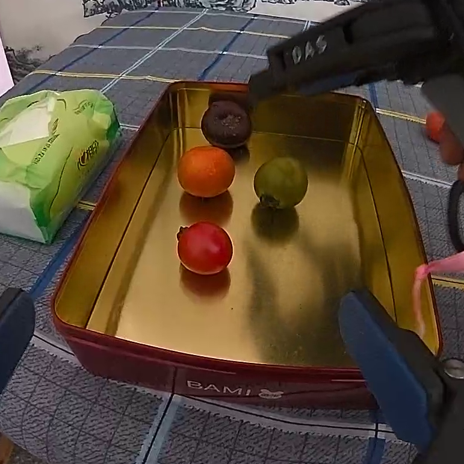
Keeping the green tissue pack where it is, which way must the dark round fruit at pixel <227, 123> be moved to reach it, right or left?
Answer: left
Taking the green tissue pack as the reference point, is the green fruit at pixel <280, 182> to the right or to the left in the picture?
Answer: right
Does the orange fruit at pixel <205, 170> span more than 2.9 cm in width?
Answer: yes
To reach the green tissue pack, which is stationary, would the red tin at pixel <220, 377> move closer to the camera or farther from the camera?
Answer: farther
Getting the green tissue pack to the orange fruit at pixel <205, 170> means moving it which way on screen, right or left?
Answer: right
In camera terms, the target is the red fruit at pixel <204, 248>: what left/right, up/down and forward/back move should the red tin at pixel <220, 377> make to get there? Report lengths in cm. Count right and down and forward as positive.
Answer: [-0.4, -4.3, 6.6]
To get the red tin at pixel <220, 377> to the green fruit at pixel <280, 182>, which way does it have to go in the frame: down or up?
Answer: up
